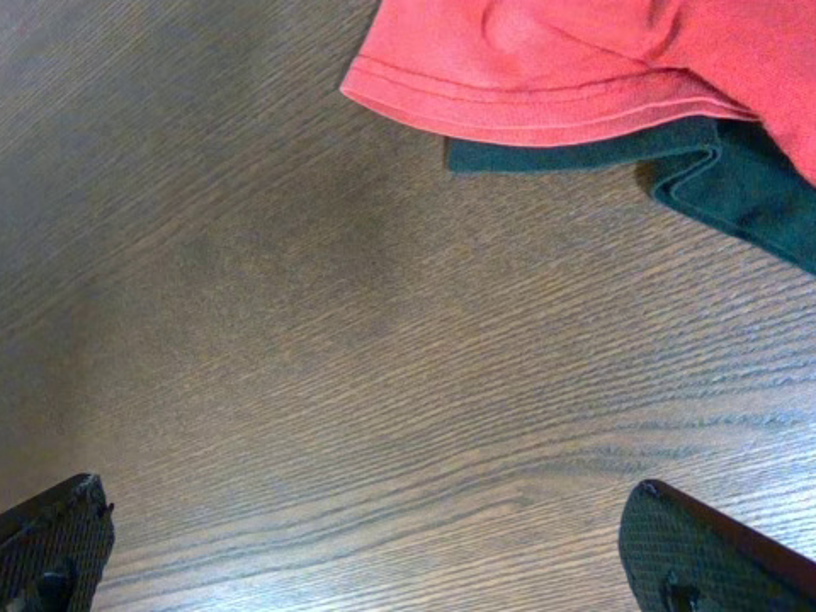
**Measure the sideways offset of the dark green garment at x=779, y=194 from the jaws. Answer in metres. Roughly is fine.**
Right 0.14 m.

**In the gripper's camera frame: up or down to point at the dark green garment at x=779, y=194?**
Up.

**How far is the red garment at x=643, y=50 from the fingertips, broken down into sideways, up-down and forward-back (metres)? Roughly is fine.**
Right 0.09 m, up 0.07 m, forward 0.14 m.

